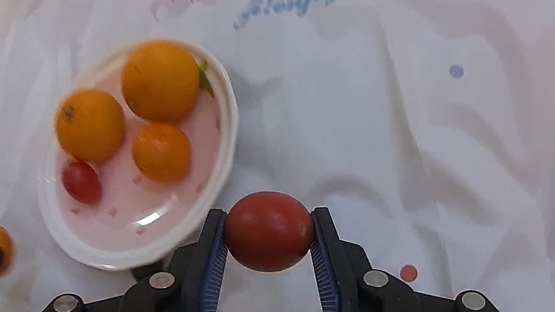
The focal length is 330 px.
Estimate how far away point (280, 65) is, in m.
0.236
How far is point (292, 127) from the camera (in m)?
0.216
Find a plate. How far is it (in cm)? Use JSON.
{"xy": [141, 219], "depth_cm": 23.2}
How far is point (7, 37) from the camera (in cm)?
34.4
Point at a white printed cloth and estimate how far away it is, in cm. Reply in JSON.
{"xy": [457, 32], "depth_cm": 20.0}
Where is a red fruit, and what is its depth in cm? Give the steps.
Location: (268, 227)
Edges: (224, 231), (313, 231)
Apparent size = 313 - 224 = 89 px
Real size ≈ 3.0 cm
Depth = focal length * real size / apparent size = 330 * 3.0 / 89 = 11.1 cm
